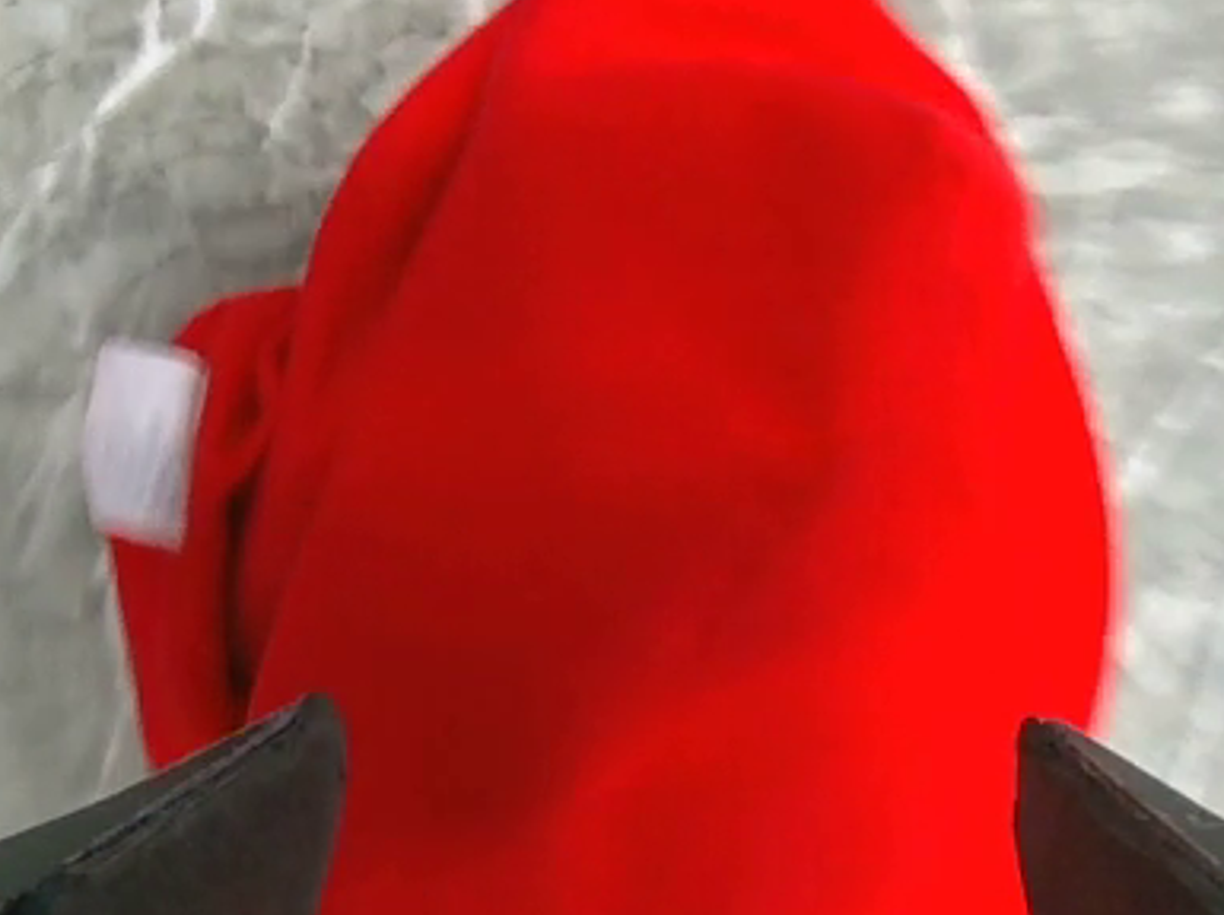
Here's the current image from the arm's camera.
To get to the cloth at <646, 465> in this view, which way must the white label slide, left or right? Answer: right
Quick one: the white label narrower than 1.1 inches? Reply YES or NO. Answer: YES
